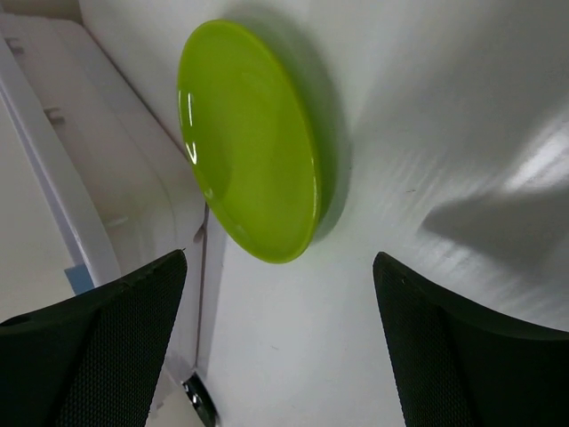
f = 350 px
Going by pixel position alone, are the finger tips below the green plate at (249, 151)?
Yes
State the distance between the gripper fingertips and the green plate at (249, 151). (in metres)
Around 0.101 metres
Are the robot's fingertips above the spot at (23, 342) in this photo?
Yes
